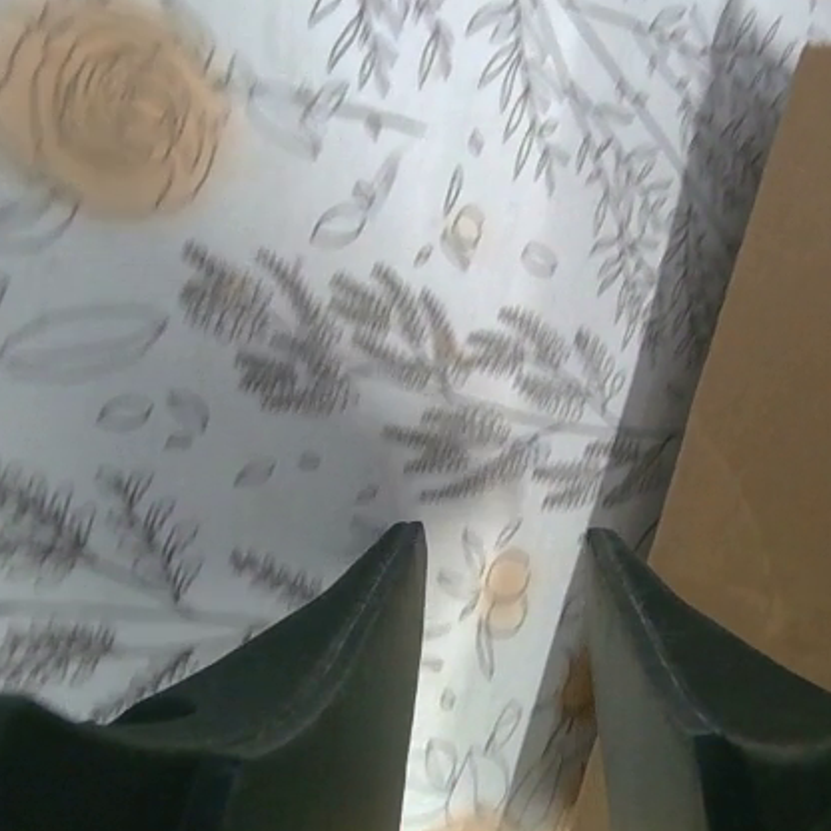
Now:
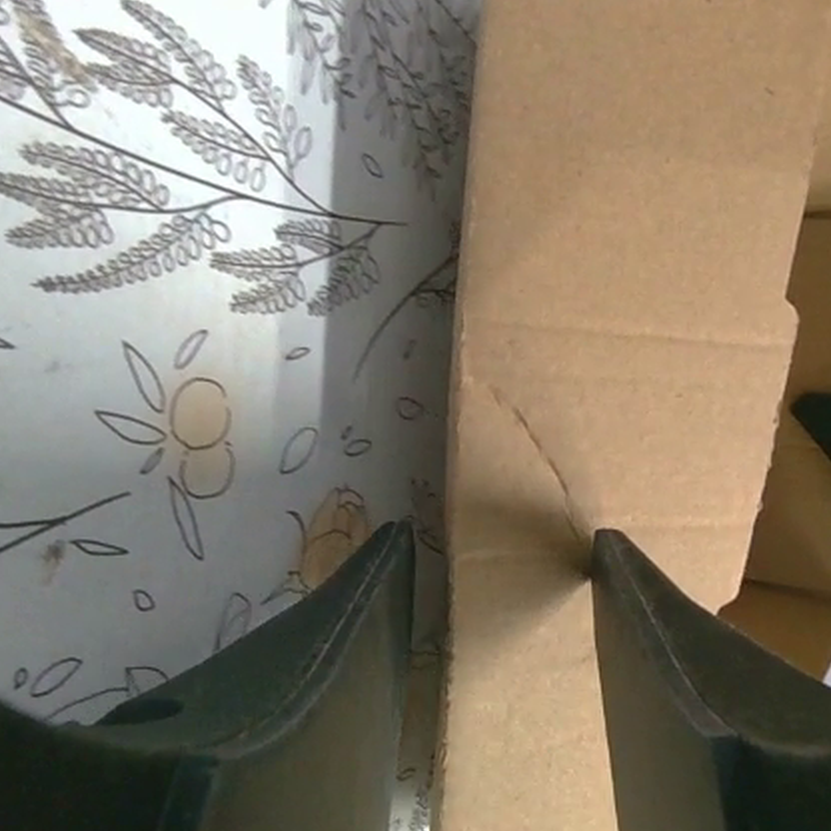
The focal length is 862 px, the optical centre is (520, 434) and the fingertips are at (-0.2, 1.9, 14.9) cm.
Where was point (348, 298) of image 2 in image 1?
[638, 492]
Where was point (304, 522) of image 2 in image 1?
[573, 656]
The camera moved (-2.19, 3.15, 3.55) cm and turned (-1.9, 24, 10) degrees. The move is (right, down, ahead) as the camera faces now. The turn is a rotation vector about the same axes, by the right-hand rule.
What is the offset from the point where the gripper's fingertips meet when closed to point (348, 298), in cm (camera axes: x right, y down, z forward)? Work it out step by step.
In image 1: (638, 492)
Lens distortion: small
With the camera's turn undone = (638, 492) rotated by (1.9, -24, -10) degrees = (278, 475)
Disparity in y = 475 - 298 = 177 px
Pixels from centre = 475 - 434 = 41 px
Depth = (focal length * move down - pixels from centre * move ahead) / disparity = (862 * 3.15 - 41 * 3.55) / 177 = (2715.3 - 145.55) / 177 = 2569.75 / 177 = 14.5 cm
Right of the camera = (x - centre x) * depth / focal length = (348 - 520) * 14.5 / 862 = -2.9 cm
Down from the camera = (y - centre y) * depth / focal length = (298 - 434) * 14.5 / 862 = -2.3 cm
Offset = (right, down, depth) - fingertips = (-2.9, -2.3, 14.5) - (-0.2, 1.9, 14.9) = (-2.7, -4.2, -0.4) cm
Between the fingers? no
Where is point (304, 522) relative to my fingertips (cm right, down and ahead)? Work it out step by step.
In image 1: (573, 656)
Lens distortion: small
With the camera's turn undone = (573, 656) rotated by (1.9, -24, -10) degrees = (240, 657)
Disparity in y = 657 - 522 = 135 px
Pixels from centre = 657 - 434 = 223 px
Depth = (focal length * move down - pixels from centre * move ahead) / disparity = (862 * 3.15 - 223 * 3.55) / 135 = (2715.3 - 791.65) / 135 = 1923.65 / 135 = 14.2 cm
Right of the camera = (x - centre x) * depth / focal length = (304 - 520) * 14.2 / 862 = -3.6 cm
Down from the camera = (y - centre y) * depth / focal length = (522 - 434) * 14.2 / 862 = 1.4 cm
Offset = (right, down, depth) - fingertips = (-3.6, 1.4, 14.2) - (-0.2, 1.9, 14.9) = (-3.4, -0.5, -0.7) cm
Between the fingers? maybe
